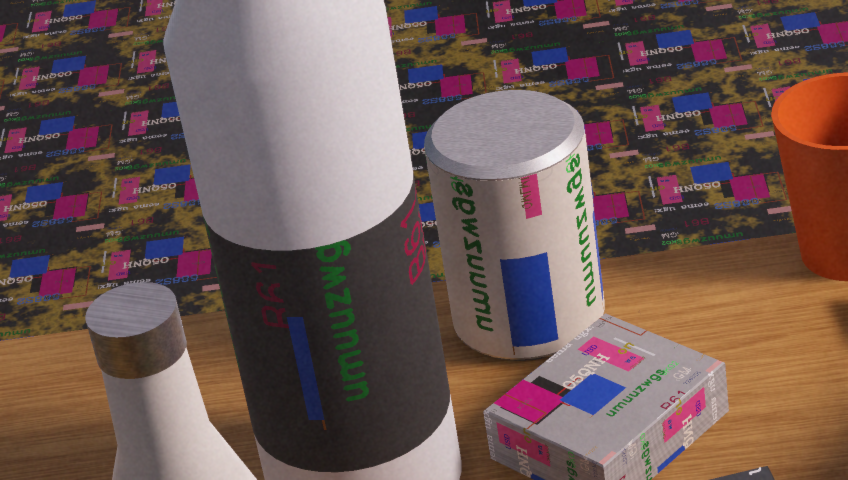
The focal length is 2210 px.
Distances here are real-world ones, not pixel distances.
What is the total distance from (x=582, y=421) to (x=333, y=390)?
11.7 cm

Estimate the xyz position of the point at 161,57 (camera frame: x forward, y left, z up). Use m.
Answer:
(2.907, 0.345, 0.240)

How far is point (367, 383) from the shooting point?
91.3 cm

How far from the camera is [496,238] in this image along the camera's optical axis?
100.5cm

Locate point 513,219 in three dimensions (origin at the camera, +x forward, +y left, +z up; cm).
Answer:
(99.8, -4.0, 0.9)

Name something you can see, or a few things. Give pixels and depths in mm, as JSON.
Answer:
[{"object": "box", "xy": [607, 407], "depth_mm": 965}]

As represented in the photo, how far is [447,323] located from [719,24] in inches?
69.24

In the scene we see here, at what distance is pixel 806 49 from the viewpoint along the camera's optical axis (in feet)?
8.84

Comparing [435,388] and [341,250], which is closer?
[341,250]

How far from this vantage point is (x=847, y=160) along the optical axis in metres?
1.01

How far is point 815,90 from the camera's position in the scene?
106.6 cm

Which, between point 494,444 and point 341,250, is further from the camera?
point 494,444

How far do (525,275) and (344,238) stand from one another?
0.16m

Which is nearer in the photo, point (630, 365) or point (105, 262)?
point (630, 365)

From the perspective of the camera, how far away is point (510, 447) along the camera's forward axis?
976 millimetres

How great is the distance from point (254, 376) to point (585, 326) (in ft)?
0.62

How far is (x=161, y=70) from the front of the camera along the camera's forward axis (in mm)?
2877

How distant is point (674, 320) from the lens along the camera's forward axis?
3.472ft
